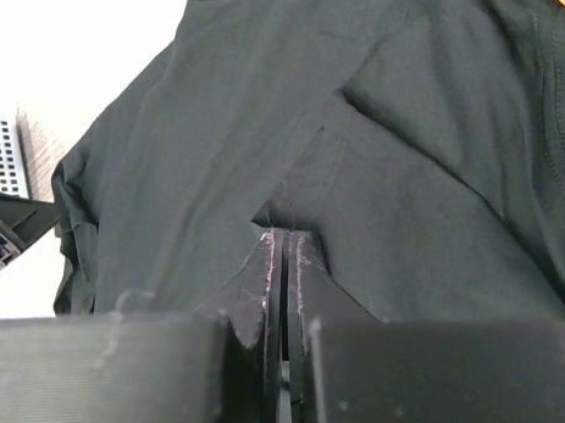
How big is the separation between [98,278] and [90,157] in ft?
0.434

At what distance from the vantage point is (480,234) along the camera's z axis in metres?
0.241

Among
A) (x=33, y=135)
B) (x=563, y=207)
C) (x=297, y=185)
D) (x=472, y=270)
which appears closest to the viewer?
(x=563, y=207)

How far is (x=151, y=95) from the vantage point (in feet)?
1.402

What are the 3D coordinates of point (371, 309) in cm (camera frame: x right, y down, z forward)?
(1.6, 1.8, 8.7)

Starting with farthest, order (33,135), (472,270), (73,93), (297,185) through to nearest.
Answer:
(33,135), (73,93), (297,185), (472,270)

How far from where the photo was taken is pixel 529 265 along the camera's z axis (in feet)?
0.723

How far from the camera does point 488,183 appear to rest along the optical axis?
234 mm

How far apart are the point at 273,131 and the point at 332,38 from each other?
75 mm

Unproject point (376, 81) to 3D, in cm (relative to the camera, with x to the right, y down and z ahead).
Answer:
(5.5, -7.6, 27.3)

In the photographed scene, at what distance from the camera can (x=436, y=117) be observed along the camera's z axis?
0.824 feet

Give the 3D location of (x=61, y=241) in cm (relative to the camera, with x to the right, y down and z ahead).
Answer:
(-26.1, 3.6, 57.3)

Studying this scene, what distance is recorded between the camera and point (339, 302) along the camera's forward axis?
89 millimetres

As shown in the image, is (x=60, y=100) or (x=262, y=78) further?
(x=60, y=100)

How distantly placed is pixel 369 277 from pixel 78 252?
1.293 ft

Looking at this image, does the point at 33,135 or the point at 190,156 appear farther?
the point at 33,135

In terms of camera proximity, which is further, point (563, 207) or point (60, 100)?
point (60, 100)

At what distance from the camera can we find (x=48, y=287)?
2.084 feet

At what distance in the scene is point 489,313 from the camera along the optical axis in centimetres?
24.2

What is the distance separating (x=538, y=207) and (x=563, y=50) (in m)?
0.069

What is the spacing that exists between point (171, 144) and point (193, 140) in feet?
0.102

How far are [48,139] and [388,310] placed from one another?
501 millimetres

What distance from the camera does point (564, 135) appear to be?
0.207m
